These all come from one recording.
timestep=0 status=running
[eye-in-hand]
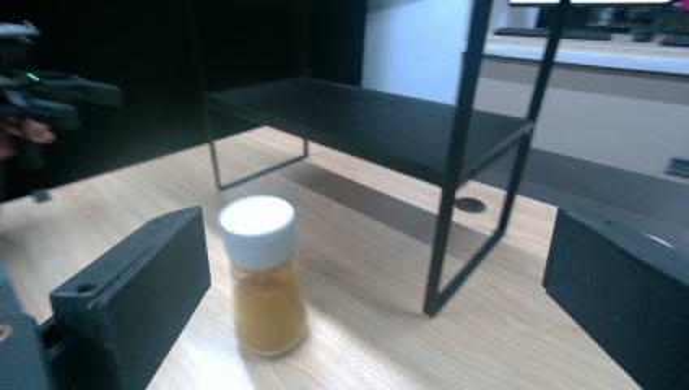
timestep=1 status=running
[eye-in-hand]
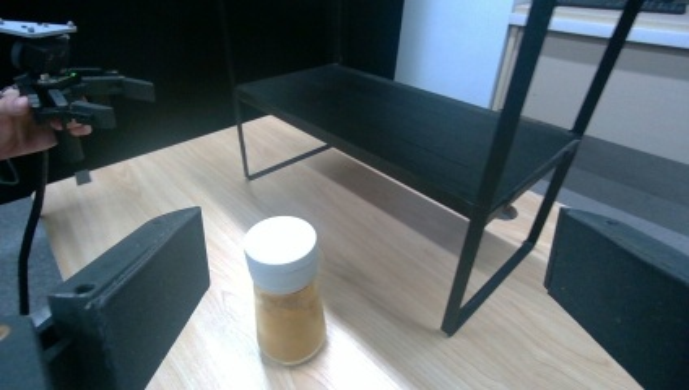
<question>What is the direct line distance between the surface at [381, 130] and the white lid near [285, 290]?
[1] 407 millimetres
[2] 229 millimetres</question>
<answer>2</answer>
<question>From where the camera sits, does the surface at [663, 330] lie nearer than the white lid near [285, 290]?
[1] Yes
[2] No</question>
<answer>1</answer>
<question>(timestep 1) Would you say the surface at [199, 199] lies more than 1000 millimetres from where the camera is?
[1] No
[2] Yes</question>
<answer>1</answer>
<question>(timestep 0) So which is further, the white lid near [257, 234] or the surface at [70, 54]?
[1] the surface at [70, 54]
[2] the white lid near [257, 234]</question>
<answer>1</answer>
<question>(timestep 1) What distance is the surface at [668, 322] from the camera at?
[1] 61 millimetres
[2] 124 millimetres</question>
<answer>1</answer>
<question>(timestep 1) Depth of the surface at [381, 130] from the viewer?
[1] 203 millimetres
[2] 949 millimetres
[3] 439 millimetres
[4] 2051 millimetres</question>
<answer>3</answer>
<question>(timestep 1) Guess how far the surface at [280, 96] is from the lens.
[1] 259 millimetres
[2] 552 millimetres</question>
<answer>2</answer>
